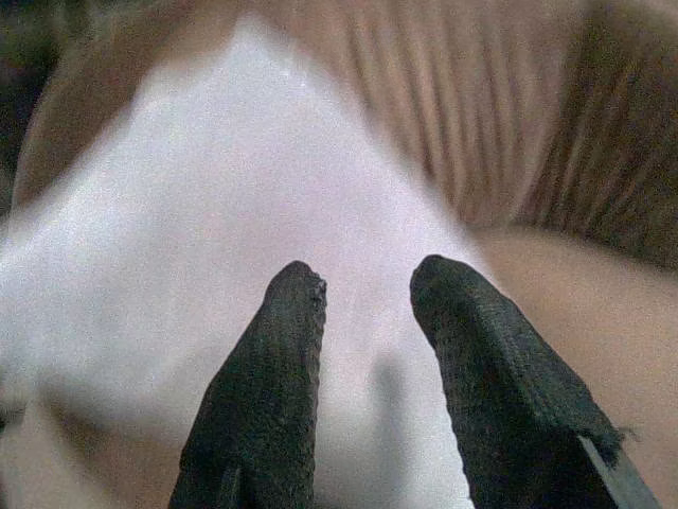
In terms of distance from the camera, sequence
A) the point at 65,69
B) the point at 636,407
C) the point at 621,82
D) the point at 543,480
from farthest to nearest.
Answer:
the point at 621,82 → the point at 636,407 → the point at 65,69 → the point at 543,480

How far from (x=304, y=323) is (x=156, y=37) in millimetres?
385

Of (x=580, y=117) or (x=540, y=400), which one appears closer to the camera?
(x=540, y=400)

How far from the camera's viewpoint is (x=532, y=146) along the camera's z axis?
1.943 ft

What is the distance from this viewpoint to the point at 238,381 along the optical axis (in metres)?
0.067

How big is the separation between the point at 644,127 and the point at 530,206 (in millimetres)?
169

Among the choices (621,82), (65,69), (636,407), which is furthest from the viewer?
(621,82)

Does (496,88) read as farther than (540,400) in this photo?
Yes

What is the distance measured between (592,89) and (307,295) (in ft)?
2.002

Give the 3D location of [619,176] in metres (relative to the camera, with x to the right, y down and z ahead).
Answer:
(0.374, -0.104, 0.583)

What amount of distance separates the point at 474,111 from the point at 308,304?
0.527 metres

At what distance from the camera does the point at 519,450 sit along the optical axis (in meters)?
0.062

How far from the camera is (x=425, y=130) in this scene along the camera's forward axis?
52.8 cm

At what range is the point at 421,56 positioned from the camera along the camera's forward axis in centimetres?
50.3

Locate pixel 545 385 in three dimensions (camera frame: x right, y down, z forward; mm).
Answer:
(30, 19, 63)

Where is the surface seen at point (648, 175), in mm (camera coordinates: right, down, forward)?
(402, -102, 566)

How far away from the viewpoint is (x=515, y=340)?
0.229ft

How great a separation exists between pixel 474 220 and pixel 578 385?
59.2 centimetres

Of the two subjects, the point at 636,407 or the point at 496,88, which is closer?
the point at 636,407

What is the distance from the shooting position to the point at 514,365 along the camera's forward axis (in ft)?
0.215

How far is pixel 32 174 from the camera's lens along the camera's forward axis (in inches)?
12.06

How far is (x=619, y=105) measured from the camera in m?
0.550

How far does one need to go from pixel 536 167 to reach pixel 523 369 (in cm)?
61.3
